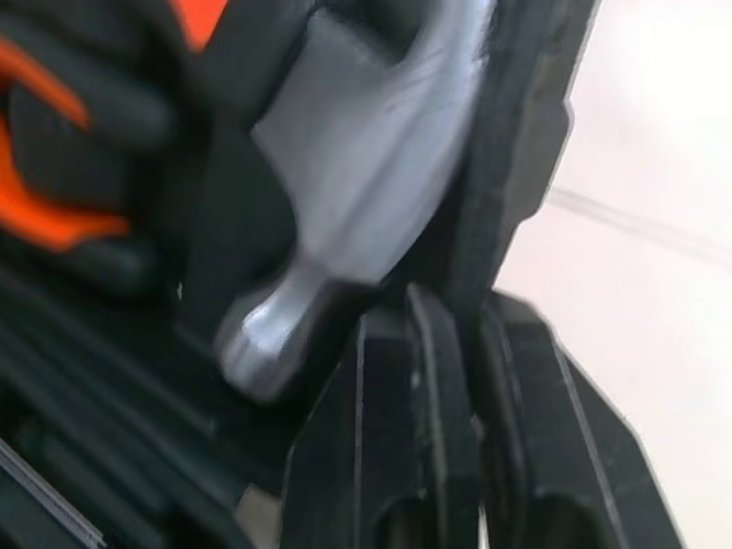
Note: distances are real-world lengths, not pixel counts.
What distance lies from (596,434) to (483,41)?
50mm

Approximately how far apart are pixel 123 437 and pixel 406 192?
8.5 cm

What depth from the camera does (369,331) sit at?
2.95 inches

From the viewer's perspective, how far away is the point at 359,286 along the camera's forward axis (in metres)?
0.097

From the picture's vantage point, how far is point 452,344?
0.072 meters

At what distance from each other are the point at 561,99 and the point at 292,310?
0.056 meters

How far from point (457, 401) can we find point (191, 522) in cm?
8.3

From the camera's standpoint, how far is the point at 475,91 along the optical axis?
0.076 m

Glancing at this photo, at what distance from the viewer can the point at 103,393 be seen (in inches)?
5.16

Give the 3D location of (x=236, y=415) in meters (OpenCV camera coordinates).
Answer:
(-0.027, 0.029, 0.124)

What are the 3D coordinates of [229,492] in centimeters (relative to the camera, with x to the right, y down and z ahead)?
(-2.6, 4.2, 11.5)

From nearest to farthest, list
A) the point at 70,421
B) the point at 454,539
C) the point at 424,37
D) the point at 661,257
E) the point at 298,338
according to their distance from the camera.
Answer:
1. the point at 454,539
2. the point at 424,37
3. the point at 298,338
4. the point at 70,421
5. the point at 661,257

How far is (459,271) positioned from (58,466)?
0.375 feet

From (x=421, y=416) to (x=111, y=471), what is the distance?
0.096 metres

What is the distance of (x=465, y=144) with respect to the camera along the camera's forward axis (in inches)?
3.23

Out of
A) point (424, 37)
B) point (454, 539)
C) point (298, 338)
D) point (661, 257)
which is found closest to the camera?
point (454, 539)

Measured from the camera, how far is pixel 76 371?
0.441 feet

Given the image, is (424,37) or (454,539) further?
(424,37)

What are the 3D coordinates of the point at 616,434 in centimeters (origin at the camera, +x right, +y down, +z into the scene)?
(2.8, 1.8, 6.3)

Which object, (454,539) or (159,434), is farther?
(159,434)

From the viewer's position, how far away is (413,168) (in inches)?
3.31

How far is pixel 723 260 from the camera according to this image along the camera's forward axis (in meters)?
0.201

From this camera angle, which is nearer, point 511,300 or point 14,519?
point 511,300
